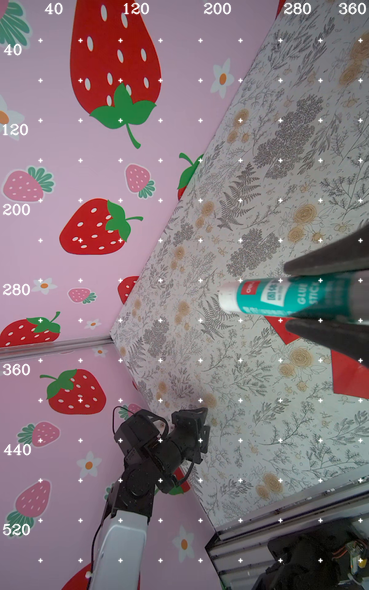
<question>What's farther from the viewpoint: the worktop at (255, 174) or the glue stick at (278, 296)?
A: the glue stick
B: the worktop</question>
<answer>B: the worktop</answer>
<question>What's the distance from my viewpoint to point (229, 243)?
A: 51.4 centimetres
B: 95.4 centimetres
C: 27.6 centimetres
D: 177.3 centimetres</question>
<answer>A: 51.4 centimetres</answer>
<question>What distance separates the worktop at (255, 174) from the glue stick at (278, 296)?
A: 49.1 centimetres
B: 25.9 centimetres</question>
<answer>A: 49.1 centimetres</answer>
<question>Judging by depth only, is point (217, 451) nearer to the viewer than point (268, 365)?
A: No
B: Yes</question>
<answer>A: No</answer>
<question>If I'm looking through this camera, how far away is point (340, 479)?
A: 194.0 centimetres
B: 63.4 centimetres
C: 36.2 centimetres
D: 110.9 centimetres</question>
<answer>C: 36.2 centimetres</answer>
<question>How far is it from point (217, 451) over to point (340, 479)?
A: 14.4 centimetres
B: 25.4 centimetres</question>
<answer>B: 25.4 centimetres</answer>
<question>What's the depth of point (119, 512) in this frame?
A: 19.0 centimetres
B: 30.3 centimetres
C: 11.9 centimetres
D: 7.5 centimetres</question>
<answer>B: 30.3 centimetres</answer>
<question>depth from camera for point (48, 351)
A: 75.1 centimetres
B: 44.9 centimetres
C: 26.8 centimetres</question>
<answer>A: 75.1 centimetres</answer>
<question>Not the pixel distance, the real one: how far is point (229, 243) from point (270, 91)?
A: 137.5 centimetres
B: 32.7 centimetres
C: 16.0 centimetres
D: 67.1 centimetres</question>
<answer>B: 32.7 centimetres</answer>
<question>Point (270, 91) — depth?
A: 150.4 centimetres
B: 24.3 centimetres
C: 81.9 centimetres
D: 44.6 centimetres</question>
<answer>D: 44.6 centimetres</answer>
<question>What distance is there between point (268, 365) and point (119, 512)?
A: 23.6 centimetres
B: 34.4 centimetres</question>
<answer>B: 34.4 centimetres</answer>
